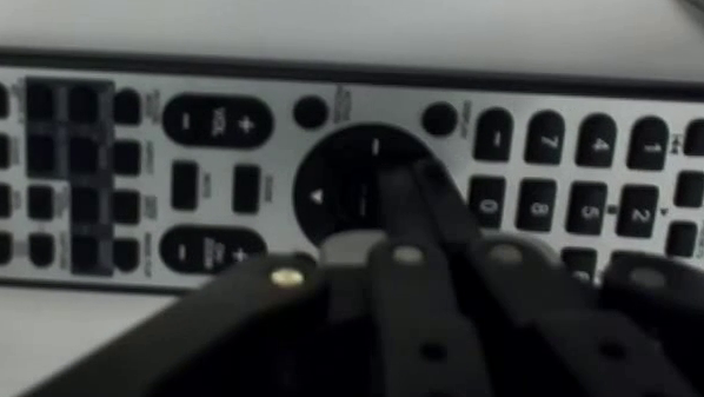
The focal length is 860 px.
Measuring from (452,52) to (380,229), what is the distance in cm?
5.2

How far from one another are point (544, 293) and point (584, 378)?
0.99 inches

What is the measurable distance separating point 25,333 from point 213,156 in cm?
6.8

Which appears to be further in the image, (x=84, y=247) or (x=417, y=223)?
(x=84, y=247)

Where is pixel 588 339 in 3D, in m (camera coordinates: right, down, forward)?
(0.027, 0.016, 0.106)

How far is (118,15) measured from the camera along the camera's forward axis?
7.03 inches

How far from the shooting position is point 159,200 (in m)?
0.177

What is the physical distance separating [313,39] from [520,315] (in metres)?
0.089

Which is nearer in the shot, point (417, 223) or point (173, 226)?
point (417, 223)

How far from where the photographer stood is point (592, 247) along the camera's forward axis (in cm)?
18.9

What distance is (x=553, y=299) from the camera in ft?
0.394

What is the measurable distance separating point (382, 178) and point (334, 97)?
0.90 inches

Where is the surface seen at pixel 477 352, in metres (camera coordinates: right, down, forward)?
(0.014, 0.017, 0.103)

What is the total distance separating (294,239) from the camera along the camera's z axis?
0.597 feet

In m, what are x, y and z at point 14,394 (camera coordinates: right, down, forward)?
(-0.081, 0.047, 0.203)

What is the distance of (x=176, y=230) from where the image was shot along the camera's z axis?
179 mm

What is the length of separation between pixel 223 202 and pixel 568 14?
0.271 ft

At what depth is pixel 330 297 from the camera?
127 millimetres

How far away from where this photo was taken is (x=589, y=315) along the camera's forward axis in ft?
0.370

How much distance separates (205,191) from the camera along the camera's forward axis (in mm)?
177
